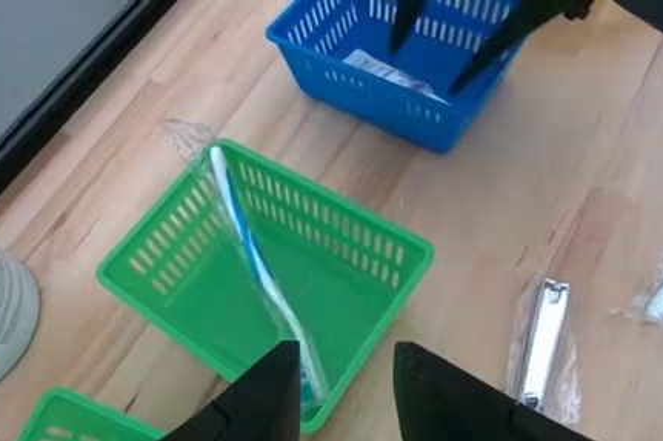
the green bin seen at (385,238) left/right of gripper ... right
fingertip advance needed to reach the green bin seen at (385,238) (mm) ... 160
